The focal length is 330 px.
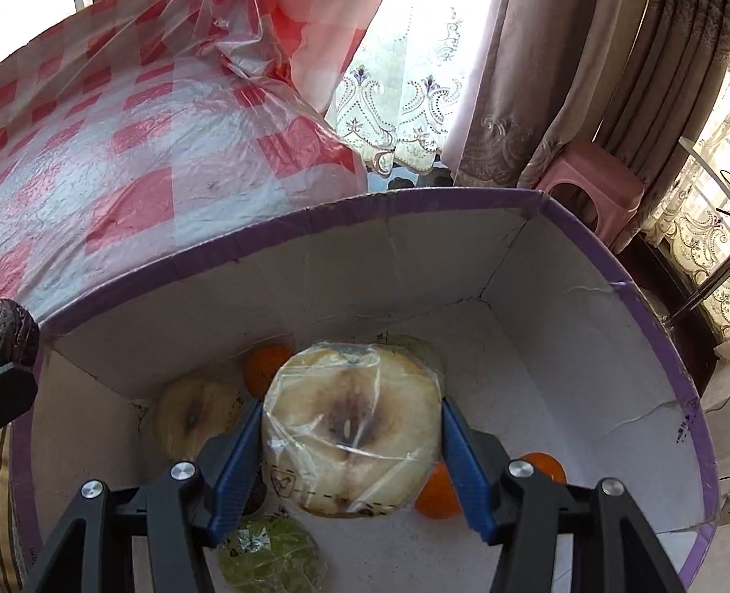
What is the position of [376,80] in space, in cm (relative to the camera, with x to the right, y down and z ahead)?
(3.7, -62.6, 81.9)

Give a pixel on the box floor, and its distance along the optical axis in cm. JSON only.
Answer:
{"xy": [517, 399], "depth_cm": 22.1}

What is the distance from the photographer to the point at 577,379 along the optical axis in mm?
193

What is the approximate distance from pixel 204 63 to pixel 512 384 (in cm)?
47.8

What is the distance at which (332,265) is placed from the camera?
0.178 metres

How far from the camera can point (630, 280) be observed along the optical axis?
0.147 meters

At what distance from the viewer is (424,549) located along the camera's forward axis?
0.523 feet

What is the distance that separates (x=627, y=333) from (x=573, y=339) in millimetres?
43

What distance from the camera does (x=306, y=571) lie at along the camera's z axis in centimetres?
13.1

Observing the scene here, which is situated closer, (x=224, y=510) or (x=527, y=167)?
(x=224, y=510)

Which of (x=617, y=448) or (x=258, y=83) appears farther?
(x=258, y=83)

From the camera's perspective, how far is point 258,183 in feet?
0.527

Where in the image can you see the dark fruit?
(2,339)

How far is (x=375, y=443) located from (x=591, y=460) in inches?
7.84

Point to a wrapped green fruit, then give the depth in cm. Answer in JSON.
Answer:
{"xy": [274, 561], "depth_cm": 12.4}

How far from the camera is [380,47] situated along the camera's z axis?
0.721m

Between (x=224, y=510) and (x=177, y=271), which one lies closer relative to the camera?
(x=224, y=510)

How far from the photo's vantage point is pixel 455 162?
3.394ft

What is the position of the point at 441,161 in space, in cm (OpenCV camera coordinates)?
(27.1, -48.3, 110.2)

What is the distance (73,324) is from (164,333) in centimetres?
5.2
